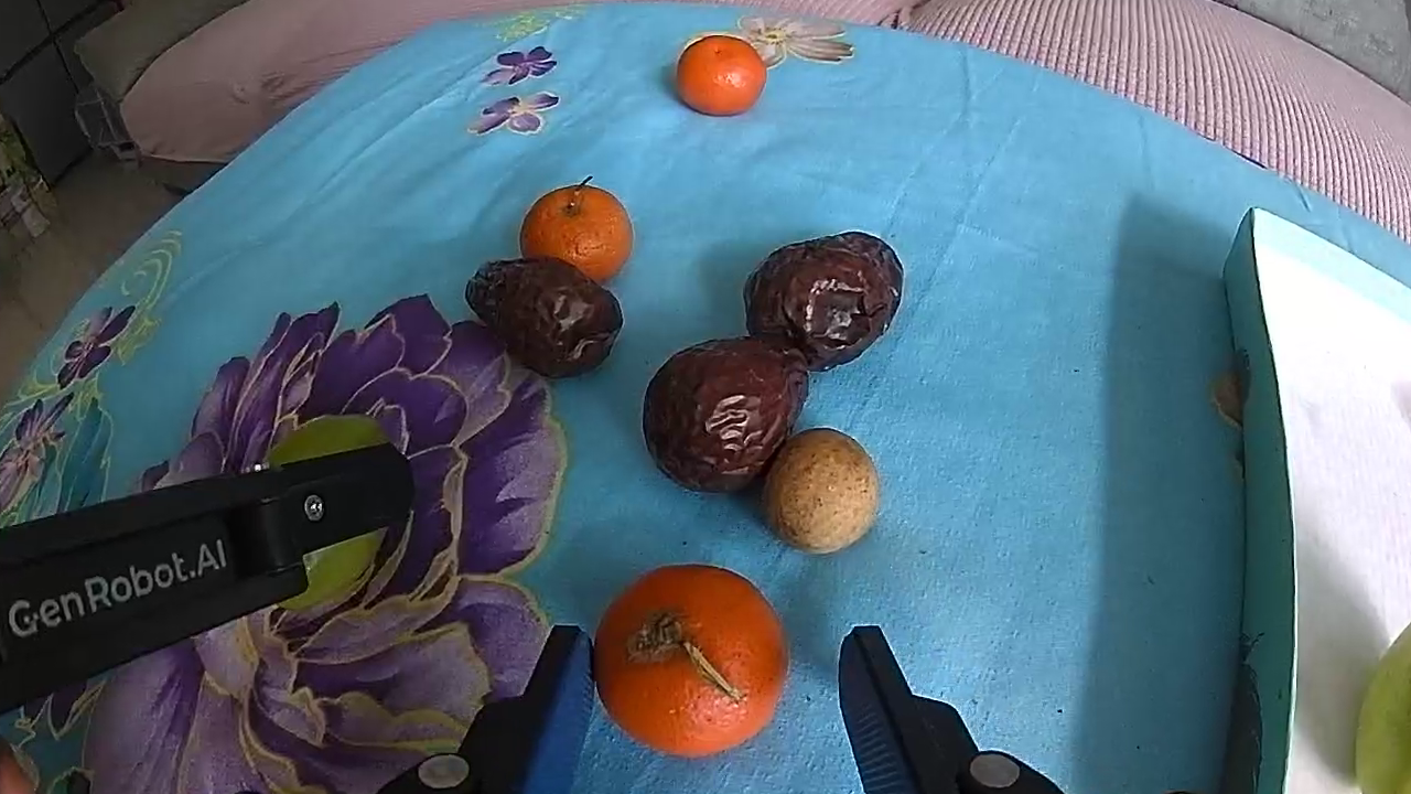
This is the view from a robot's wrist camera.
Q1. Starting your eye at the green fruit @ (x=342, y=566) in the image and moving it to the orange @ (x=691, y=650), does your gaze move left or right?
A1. right

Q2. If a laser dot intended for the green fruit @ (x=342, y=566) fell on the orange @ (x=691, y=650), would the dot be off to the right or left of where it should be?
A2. right

